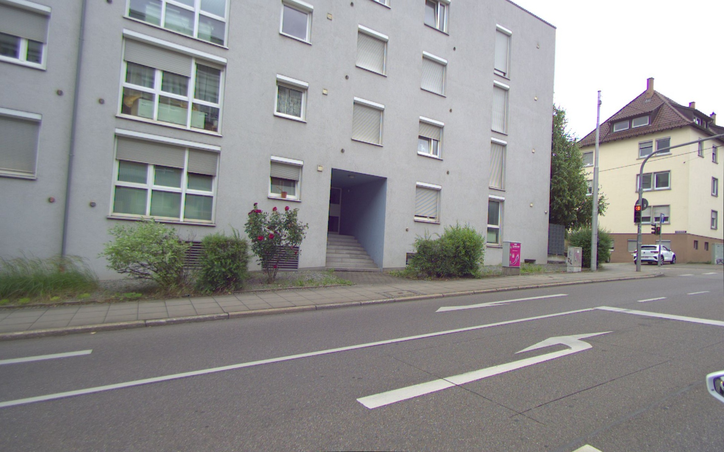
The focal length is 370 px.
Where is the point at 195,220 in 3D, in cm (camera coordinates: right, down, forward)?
(-528, -26, 1157)

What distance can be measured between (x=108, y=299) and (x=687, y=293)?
1443 cm

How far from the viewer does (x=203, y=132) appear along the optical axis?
11.5 metres

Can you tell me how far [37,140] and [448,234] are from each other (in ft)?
40.8

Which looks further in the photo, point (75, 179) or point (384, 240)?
point (384, 240)

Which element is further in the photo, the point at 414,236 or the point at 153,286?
the point at 414,236

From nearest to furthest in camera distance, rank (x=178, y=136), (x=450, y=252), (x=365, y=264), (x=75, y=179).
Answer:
(x=75, y=179)
(x=178, y=136)
(x=450, y=252)
(x=365, y=264)

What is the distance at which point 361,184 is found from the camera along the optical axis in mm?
16638

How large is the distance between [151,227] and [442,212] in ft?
37.9

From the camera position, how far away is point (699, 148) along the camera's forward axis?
32772mm

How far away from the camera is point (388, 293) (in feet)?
31.6

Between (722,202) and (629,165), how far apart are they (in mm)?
10488

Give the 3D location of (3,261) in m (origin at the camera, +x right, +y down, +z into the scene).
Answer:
(-8.94, 0.77, 9.18)

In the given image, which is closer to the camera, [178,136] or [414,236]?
[178,136]

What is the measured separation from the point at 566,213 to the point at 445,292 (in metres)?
14.9

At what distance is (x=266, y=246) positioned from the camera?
10.9m

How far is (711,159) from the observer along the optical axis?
112 feet

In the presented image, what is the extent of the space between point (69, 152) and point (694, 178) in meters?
42.8

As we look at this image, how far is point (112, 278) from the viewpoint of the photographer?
10098 mm

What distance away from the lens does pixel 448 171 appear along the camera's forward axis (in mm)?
16761

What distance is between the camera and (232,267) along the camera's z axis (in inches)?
373

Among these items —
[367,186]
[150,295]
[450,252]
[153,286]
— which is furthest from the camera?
[367,186]

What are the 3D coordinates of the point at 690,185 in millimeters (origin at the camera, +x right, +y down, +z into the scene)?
(27842, -3595, 31741)
